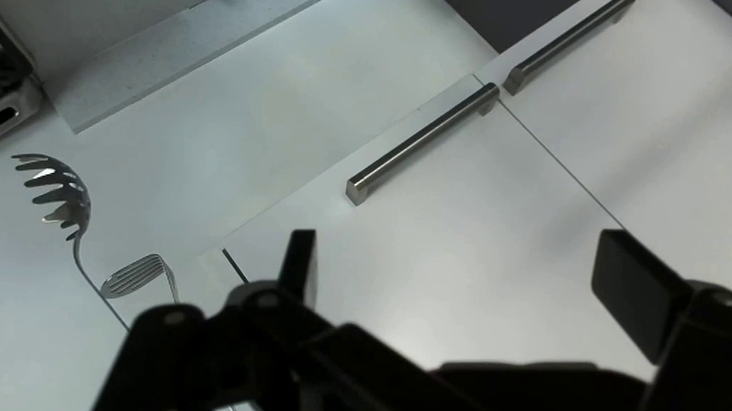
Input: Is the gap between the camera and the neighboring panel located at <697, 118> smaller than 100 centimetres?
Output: yes
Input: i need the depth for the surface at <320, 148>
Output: About 92.2 centimetres.
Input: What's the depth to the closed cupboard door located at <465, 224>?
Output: Roughly 53.5 centimetres.
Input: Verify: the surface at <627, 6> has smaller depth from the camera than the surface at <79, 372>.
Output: yes
